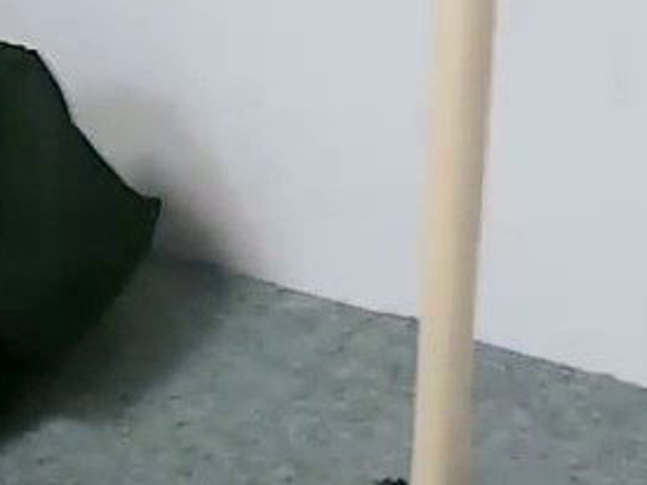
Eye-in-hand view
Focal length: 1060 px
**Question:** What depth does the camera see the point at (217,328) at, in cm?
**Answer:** About 64.7 centimeters.

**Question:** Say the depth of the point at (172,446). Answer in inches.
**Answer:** About 21.9 inches.

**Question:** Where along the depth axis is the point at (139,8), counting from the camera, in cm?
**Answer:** About 66.1 centimeters.

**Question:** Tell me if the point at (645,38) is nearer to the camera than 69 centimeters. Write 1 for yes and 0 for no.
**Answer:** 1

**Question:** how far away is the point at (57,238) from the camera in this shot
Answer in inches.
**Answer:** About 24.7 inches.

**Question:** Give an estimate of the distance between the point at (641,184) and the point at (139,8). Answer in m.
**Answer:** About 0.319 meters.

